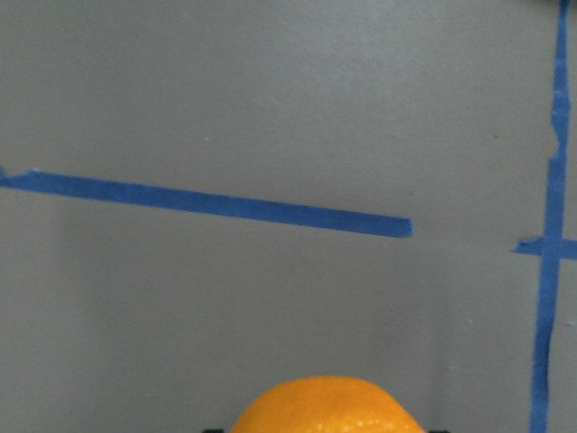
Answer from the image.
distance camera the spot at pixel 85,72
The camera is 8.0 in from the spot at pixel 85,72.
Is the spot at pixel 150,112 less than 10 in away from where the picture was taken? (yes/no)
yes
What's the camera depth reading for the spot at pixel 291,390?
Estimated at 6.5 in.
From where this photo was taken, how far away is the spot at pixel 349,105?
Its depth is about 8.4 in.
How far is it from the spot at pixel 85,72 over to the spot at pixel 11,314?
Somewhere around 4.7 in.
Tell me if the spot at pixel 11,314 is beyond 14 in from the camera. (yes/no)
no
